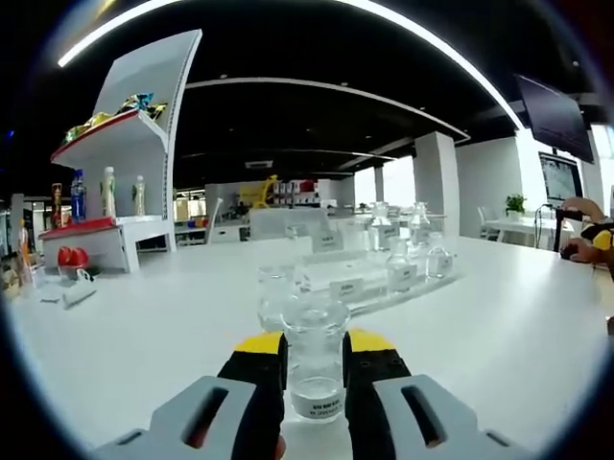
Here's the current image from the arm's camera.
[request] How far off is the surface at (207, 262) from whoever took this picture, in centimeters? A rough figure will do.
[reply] Depth: 59 centimeters.
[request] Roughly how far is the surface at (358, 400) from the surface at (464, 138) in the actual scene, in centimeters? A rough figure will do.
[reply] It comes to 547 centimeters.
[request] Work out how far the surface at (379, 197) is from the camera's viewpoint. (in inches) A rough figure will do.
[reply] I'd estimate 208 inches.
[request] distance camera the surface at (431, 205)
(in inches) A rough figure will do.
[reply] About 150 inches.
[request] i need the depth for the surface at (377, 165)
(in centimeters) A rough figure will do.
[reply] That's 531 centimeters.
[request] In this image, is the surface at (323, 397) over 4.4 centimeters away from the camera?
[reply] yes
